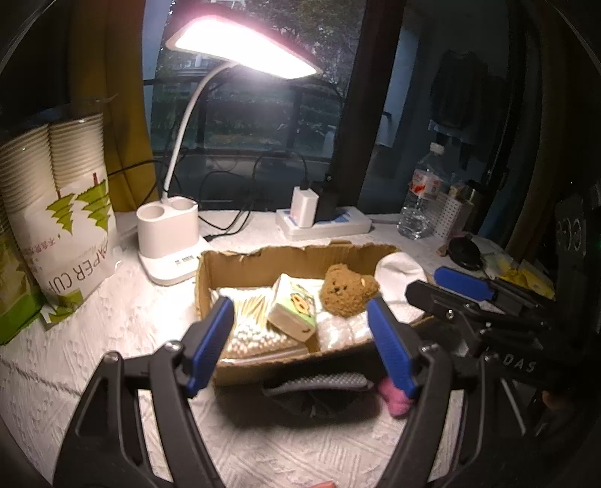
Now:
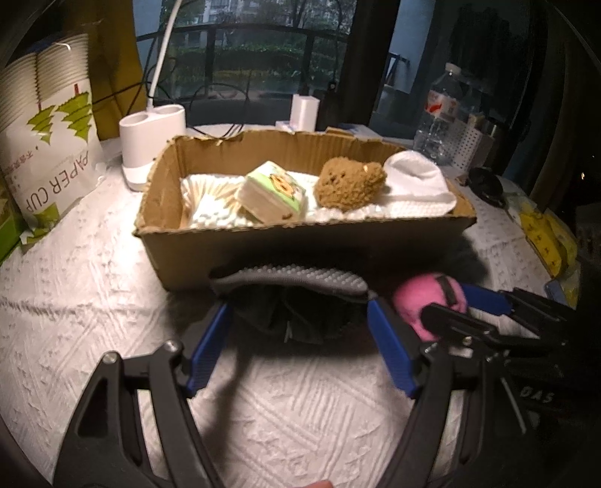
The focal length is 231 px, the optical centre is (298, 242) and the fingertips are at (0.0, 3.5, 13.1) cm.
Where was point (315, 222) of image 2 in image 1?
[335, 348]
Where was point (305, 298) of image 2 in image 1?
[325, 391]
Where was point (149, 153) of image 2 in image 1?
[168, 248]
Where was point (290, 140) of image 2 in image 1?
[300, 254]
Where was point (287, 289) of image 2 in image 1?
[314, 387]
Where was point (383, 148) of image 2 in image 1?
[375, 249]
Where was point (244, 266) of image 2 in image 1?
[288, 379]
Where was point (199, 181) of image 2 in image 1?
[228, 296]
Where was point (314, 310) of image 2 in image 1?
[331, 398]
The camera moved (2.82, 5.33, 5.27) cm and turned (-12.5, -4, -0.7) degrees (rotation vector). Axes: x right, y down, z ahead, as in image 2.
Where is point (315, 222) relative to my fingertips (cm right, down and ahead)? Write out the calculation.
In image 1: (335, 348)
Lens distortion: too large to triangulate
Depth by eye ~ 11.1 cm
Right of the camera = (x - centre x) * depth / focal length = (315 - 298) * 11.1 / 231 = 0.8 cm
Down from the camera = (y - centre y) * depth / focal length = (222 - 242) * 11.1 / 231 = -1.0 cm
From the fingertips = (right, down, depth) - fingertips = (0.8, -1.0, 11.1) - (0.0, 3.5, 13.1) = (0.8, -4.5, -2.0) cm
Between the fingers? no
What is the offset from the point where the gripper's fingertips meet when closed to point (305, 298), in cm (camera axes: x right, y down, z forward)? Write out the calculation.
In image 1: (325, 391)
Lens distortion: too large to triangulate
Depth by eye ~ 12.5 cm
Right of the camera = (x - centre x) * depth / focal length = (305 - 298) * 12.5 / 231 = 0.4 cm
Down from the camera = (y - centre y) * depth / focal length = (298 - 242) * 12.5 / 231 = 3.0 cm
From the fingertips = (right, down, depth) - fingertips = (0.4, 3.0, 12.5) - (0.0, 3.5, 13.1) = (0.4, -0.5, -0.6) cm
Between the fingers? yes
